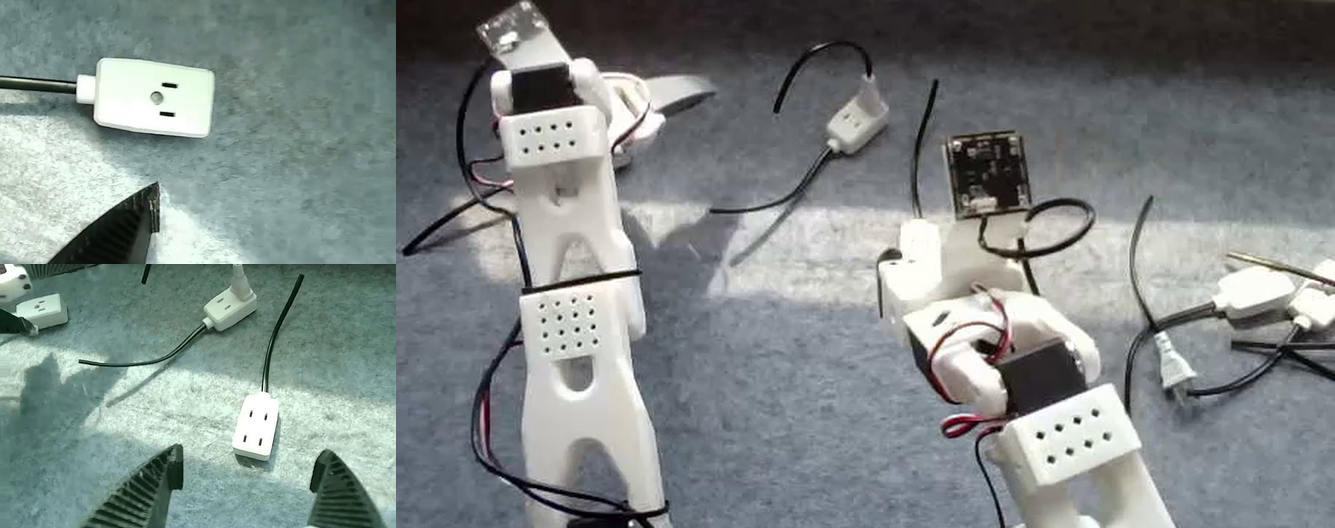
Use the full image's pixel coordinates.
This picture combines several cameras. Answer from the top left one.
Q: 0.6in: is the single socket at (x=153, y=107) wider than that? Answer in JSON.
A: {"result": true}
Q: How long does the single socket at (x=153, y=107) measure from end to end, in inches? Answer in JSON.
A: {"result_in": 2.2}
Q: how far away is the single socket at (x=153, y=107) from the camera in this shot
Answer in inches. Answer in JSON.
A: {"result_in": 5.0}
